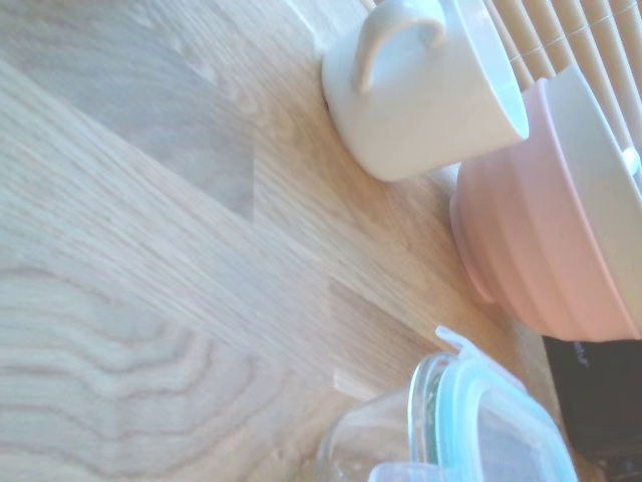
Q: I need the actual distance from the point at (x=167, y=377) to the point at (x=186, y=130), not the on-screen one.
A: about 9.1 cm
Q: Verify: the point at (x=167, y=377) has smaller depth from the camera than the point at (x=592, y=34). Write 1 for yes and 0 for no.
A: 1
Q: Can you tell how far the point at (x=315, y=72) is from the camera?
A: about 33.0 cm
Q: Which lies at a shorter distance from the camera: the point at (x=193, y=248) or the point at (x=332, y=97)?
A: the point at (x=193, y=248)
